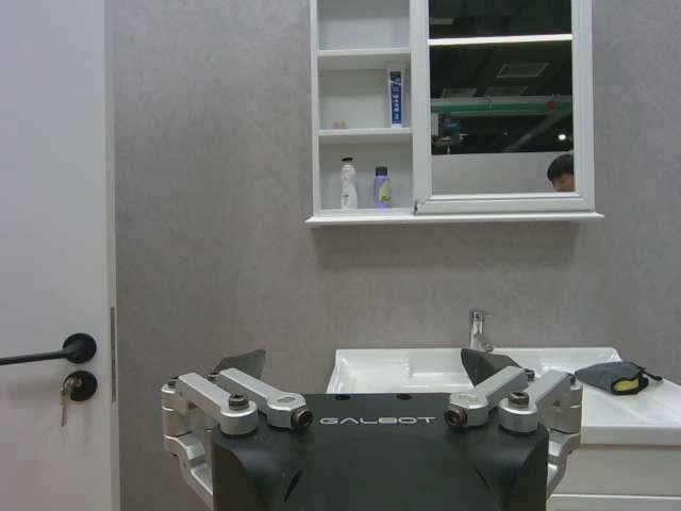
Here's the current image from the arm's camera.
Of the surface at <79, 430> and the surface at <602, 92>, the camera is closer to the surface at <79, 430>.
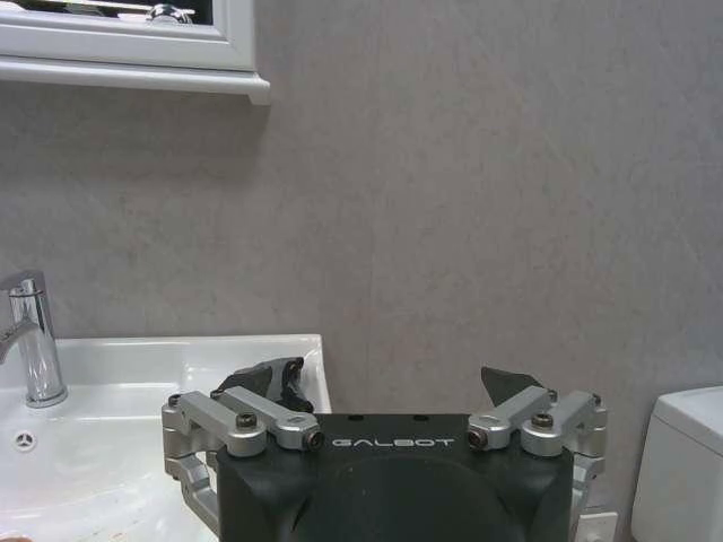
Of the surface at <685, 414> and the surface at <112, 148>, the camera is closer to the surface at <112, 148>.
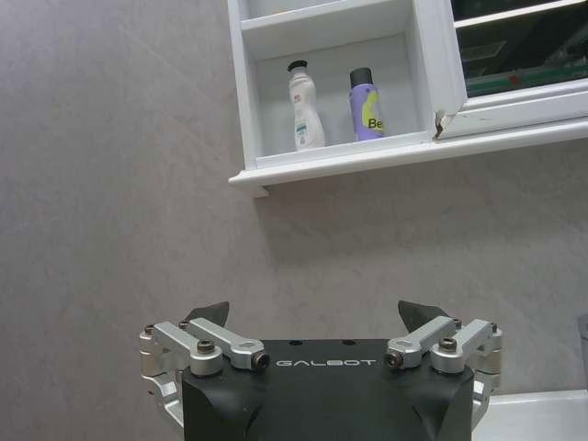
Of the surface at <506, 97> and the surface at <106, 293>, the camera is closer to the surface at <506, 97>.
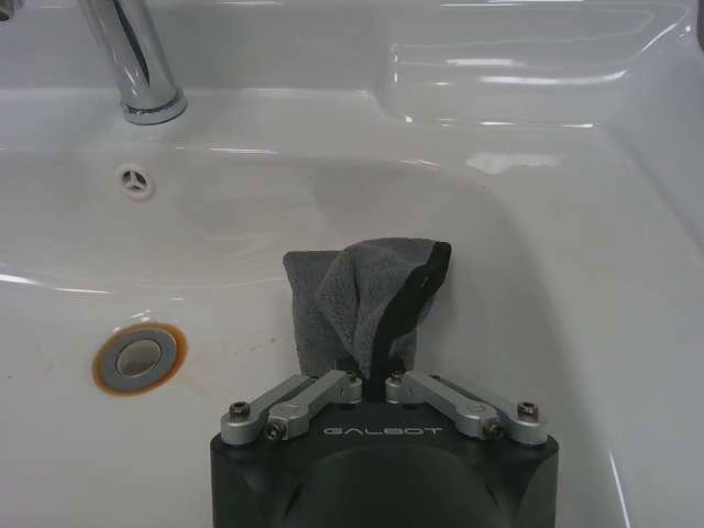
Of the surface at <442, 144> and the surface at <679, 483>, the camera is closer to the surface at <679, 483>.
